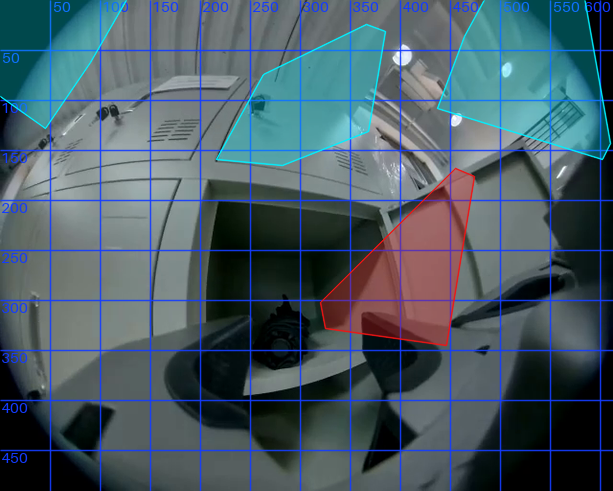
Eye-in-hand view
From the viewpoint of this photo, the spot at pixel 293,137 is 7.9 in away.
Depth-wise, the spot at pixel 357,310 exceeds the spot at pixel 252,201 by 6.3 in.
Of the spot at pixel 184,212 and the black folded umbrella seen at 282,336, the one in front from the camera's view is the spot at pixel 184,212.
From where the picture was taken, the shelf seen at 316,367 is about 5.9 in away.
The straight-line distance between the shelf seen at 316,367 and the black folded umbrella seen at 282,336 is 2.4 in.
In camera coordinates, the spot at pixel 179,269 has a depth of 3.7 in.
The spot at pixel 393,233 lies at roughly 7.7 in from the camera.
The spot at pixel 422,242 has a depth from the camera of 6.9 in.
